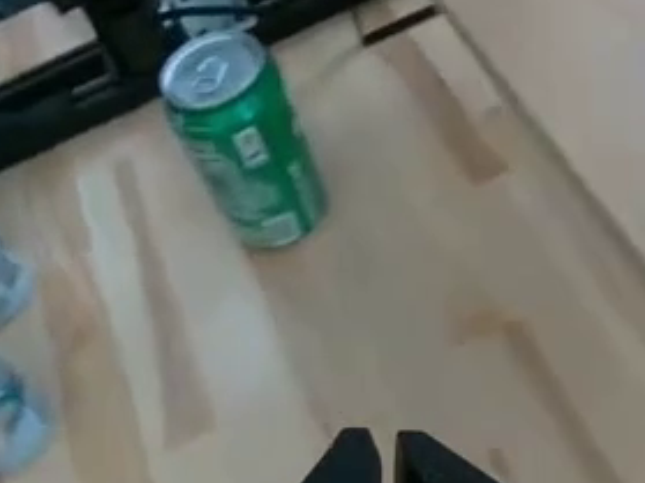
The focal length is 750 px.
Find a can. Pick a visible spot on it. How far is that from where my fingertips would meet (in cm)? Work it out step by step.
Where the fingertips would meet: pixel (401, 467), depth ~ 10.9 cm
Can: pixel (232, 116), depth ~ 37.3 cm
Forward = object depth - fingertip depth = 37.3 - 10.9 = 26.4 cm
Right of the fingertips ~ -5.8 cm
Down from the fingertips ~ -12.9 cm
Distance = sqrt(forward**2 + right**2 + down**2) = sqrt(26.4**2 + (-5.8)**2 + (-12.9)**2) = 30.0 cm
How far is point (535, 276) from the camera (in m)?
0.419
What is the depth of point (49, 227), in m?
0.532
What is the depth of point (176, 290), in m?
0.476
